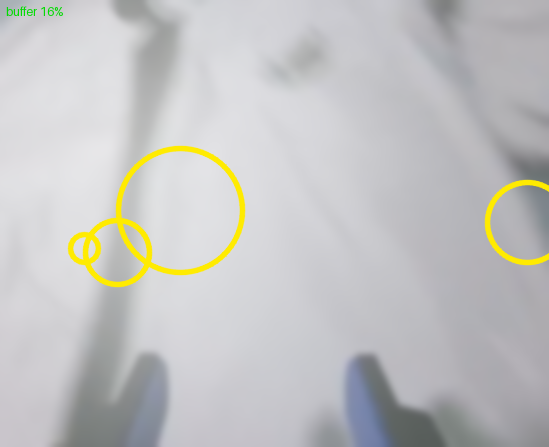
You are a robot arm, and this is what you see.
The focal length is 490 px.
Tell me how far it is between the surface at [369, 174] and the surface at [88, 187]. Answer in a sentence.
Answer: Measured in 3D, the distance from the surface at [369, 174] to the surface at [88, 187] is 6.8 inches.
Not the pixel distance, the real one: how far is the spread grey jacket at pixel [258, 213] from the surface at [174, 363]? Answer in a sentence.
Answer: A straight line from the spread grey jacket at pixel [258, 213] to the surface at [174, 363] would be 3.2 inches long.
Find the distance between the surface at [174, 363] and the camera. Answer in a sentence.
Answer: The surface at [174, 363] has a depth from the camera of 8.4 inches.
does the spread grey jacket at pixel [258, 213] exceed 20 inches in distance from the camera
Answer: nope
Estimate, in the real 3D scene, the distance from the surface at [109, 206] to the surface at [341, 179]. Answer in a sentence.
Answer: distance from the surface at [109, 206] to the surface at [341, 179] is roughly 5.5 inches
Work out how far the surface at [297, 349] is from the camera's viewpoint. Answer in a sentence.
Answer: From where the picture was taken, the surface at [297, 349] is about 7.7 inches away.
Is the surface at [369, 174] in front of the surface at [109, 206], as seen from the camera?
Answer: yep
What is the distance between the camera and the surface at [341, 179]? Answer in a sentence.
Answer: Relative to the camera, the surface at [341, 179] sits at a depth of 8.6 inches.
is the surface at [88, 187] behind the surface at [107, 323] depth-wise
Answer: yep
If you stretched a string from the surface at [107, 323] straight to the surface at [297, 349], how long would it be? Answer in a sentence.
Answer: The segment joining the surface at [107, 323] and the surface at [297, 349] has a length of 4.1 inches.
